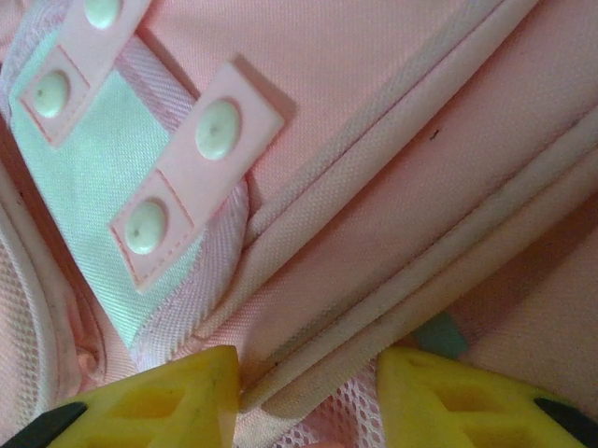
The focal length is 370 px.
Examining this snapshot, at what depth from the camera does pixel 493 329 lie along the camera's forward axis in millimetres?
76

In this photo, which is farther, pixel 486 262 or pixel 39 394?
pixel 39 394

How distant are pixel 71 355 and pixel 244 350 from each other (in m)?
0.072

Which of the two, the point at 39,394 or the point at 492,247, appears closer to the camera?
the point at 492,247

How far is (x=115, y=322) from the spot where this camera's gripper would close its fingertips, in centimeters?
5.6

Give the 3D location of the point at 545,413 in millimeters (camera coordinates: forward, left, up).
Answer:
(58, -39, -30)

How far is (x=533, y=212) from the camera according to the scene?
66 mm

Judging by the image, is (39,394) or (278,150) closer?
(278,150)

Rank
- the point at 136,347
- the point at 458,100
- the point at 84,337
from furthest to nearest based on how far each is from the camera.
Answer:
the point at 84,337 > the point at 136,347 > the point at 458,100

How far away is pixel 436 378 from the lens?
0.232ft

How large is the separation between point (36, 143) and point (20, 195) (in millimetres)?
19

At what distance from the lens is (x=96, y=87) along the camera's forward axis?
4.32 inches

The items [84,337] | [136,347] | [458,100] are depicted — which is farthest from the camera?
[84,337]

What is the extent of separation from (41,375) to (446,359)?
0.390 feet

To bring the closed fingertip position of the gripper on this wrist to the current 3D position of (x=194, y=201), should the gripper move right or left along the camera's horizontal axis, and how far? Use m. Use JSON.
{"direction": "left", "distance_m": 0.028}

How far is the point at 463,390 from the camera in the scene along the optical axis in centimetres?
7.0

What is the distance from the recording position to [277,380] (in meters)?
0.082

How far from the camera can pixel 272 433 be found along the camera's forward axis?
3.42 inches

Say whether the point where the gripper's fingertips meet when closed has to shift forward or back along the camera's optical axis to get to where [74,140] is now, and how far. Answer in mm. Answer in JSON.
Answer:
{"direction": "forward", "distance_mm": 22}

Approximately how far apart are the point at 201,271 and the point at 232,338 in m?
0.018

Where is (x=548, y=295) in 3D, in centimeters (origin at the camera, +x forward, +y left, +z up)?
(7.1, -4.9, -1.3)

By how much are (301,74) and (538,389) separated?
0.077 meters

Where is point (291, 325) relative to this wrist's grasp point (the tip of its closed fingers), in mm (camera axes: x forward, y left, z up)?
(-12, 4, 13)

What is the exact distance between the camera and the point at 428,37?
66mm

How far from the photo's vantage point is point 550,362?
0.232ft

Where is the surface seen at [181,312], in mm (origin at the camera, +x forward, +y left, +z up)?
(90, 28, -21)
